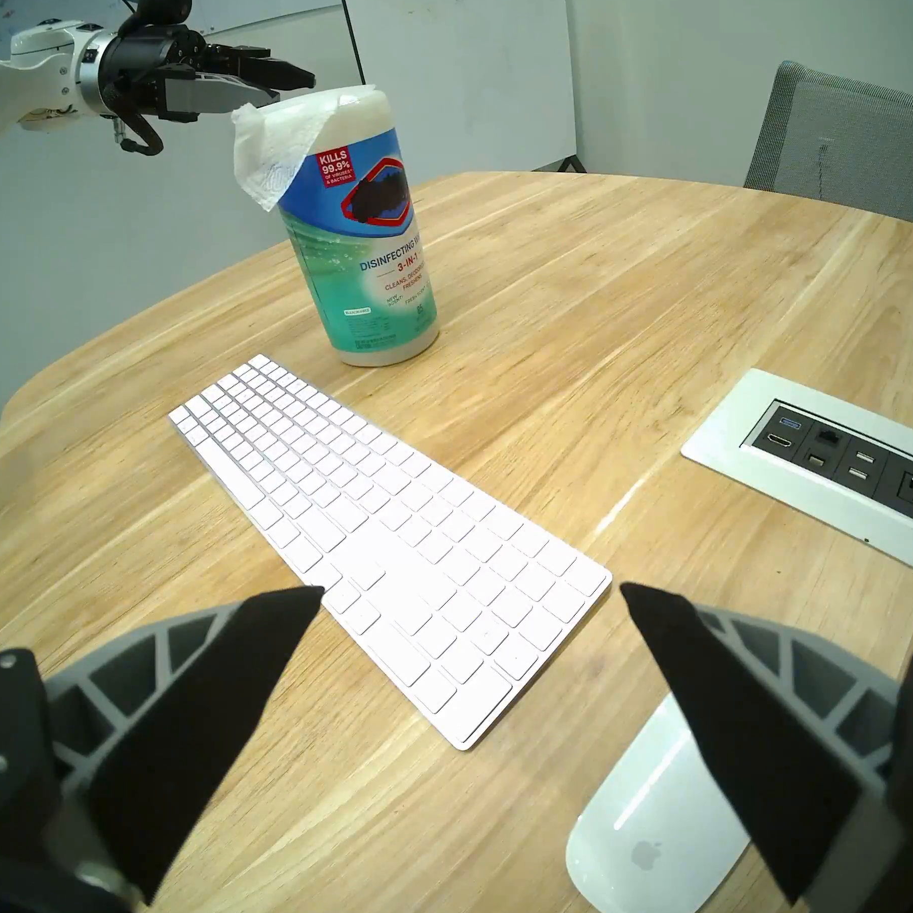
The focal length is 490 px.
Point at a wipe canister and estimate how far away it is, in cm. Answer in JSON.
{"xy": [345, 200], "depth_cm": 34.8}
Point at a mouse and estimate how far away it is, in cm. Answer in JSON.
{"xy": [658, 834], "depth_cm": 16.3}
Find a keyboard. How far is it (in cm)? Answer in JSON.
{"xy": [452, 591], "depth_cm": 26.3}
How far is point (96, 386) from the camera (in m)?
0.542
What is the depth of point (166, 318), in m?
0.655
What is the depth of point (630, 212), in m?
0.653
